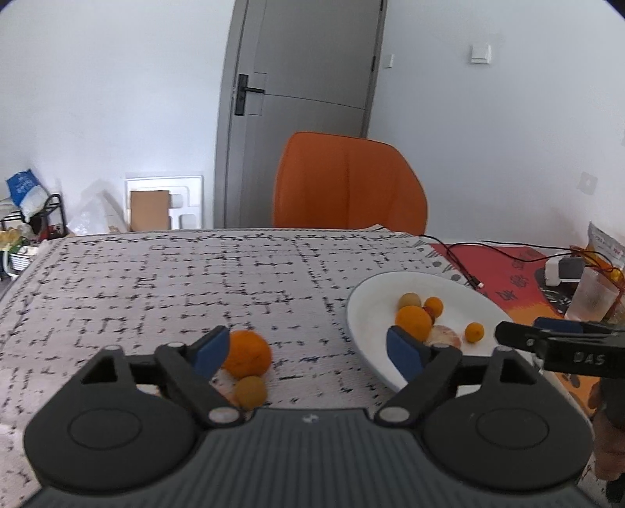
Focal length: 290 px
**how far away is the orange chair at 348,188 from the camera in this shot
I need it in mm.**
800 millimeters.

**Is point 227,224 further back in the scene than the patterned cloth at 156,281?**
Yes.

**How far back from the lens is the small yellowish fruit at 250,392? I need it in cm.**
19.3 centimeters.

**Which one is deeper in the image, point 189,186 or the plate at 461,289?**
Point 189,186.

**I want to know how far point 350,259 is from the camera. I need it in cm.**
42.6 centimeters.

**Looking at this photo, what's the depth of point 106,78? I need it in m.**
1.065 meters.

